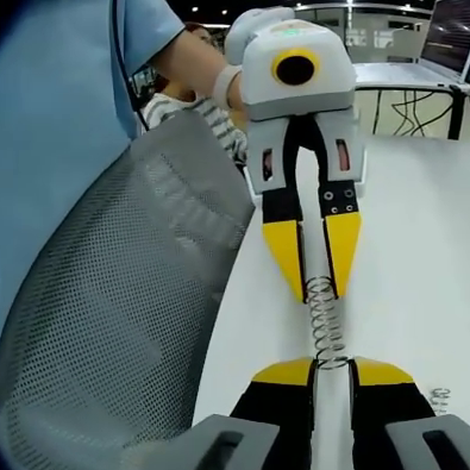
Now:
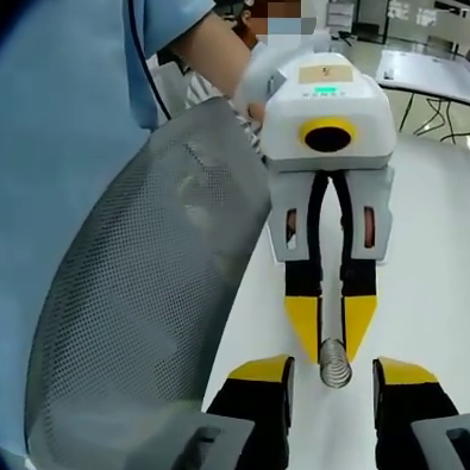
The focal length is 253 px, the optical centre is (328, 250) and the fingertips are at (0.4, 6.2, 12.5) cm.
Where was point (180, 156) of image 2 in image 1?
[160, 163]
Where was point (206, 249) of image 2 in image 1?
[189, 256]
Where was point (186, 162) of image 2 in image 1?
[166, 170]
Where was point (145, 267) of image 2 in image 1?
[128, 268]
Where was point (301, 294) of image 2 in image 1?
[279, 219]
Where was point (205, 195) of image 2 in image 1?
[186, 204]
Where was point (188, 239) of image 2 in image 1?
[171, 244]
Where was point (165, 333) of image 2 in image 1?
[149, 338]
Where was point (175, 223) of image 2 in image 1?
[157, 227]
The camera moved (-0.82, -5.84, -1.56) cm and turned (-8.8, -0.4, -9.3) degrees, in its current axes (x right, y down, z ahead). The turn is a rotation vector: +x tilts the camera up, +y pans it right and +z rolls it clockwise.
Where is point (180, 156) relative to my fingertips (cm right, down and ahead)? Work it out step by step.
Match in image 1: (160, 163)
Lens distortion: too large to triangulate
Depth by eye: about 23.1 cm
Right of the camera: about -16.4 cm
Down from the camera: about -10.5 cm
From the fingertips = (right, down, depth) - fingertips = (-16.4, -10.5, 23.1) - (0.4, 6.2, 12.5) = (-16.8, -16.7, 10.6) cm
Between the fingers? no
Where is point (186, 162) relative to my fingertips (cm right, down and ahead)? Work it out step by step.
Match in image 1: (166, 170)
Lens distortion: too large to triangulate
Depth by eye: about 23.9 cm
Right of the camera: about -15.9 cm
Down from the camera: about -9.9 cm
From the fingertips = (right, down, depth) - fingertips = (-15.9, -9.9, 23.9) - (0.4, 6.2, 12.5) = (-16.3, -16.1, 11.4) cm
Between the fingers? no
